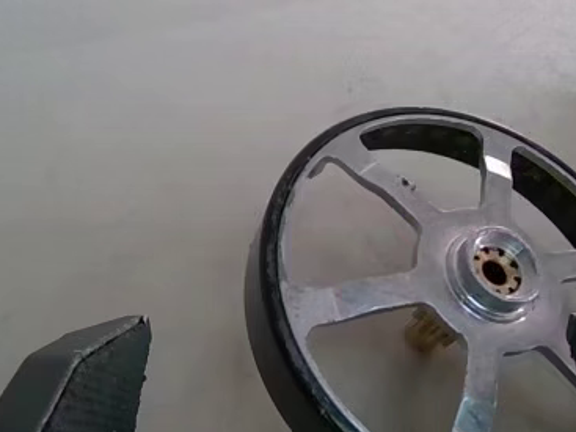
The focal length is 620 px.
**how far is it the surface at (388, 351) to the surface at (60, 407)
A rough figure will do.**
Just about 8cm.

**Tell me the distance from the viewpoint to the spoked rotor at (457, 311). A rough figure will do.**
The depth is 11cm.

**Give the depth of the surface at (455, 30) relative to the camera. A rough figure will do.**
The surface at (455, 30) sits about 23cm away.

**How far does the camera sit from the surface at (60, 407)? A rough figure will do.**
Somewhere near 7cm.

**The surface at (455, 121) and the surface at (288, 33): which is further from the camera?**
The surface at (288, 33), it's more distant.

**Depth to the surface at (523, 294), please. A rough figure will do.**
It's roughly 12cm from the lens.

**How far from the camera would you say the surface at (388, 351) is? A rough figure will do.**
The depth is 13cm.

**How much distance separates the camera from the surface at (250, 313)? A rough figure will do.**
I'd estimate 11cm.

